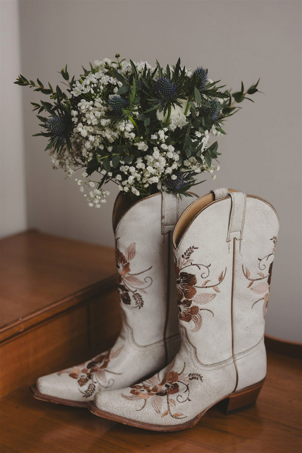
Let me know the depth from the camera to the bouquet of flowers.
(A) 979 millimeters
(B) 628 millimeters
(A) 979 millimeters
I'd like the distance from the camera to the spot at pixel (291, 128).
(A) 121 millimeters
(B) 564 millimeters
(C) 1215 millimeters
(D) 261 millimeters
(C) 1215 millimeters
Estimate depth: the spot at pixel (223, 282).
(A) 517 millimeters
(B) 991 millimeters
(B) 991 millimeters
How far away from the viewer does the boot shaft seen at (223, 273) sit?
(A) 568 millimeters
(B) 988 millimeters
(B) 988 millimeters
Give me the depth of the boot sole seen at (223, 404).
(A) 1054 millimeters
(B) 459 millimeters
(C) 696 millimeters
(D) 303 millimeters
(A) 1054 millimeters
